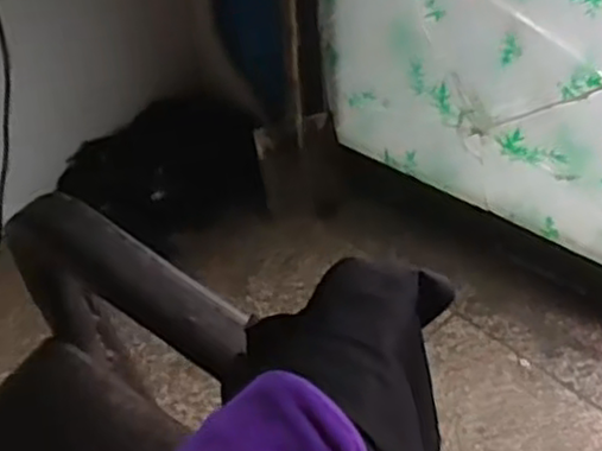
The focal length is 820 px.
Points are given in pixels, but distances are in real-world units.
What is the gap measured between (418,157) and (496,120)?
9.15 inches

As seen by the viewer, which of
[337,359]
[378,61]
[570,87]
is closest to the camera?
[337,359]

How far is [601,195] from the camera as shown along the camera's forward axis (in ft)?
4.876

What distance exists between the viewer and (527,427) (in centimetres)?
147.1

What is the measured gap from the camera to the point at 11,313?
163.5 centimetres

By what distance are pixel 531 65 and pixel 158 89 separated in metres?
0.949

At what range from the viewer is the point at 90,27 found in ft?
5.671

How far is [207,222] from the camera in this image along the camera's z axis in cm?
178.8

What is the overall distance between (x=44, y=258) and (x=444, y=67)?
34.47 inches

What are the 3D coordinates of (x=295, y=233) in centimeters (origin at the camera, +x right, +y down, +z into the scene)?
(-1.3, 1.5, 179.9)

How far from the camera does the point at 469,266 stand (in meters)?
1.712

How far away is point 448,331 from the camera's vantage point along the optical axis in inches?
64.06

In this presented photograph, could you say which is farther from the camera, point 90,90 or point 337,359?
point 90,90

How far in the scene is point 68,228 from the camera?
0.950 m

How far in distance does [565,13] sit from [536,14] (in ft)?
0.182

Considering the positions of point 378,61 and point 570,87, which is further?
point 378,61

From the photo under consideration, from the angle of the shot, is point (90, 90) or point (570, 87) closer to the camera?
point (570, 87)

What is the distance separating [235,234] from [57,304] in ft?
2.385

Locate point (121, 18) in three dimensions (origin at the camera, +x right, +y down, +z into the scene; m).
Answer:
(-0.401, -0.464, 1.797)

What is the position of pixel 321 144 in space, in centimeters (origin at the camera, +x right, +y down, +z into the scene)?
(4.5, -18.5, 183.6)

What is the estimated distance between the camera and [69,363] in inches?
39.38

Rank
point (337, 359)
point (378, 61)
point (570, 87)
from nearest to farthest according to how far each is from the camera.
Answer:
point (337, 359)
point (570, 87)
point (378, 61)

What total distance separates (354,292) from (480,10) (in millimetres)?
939
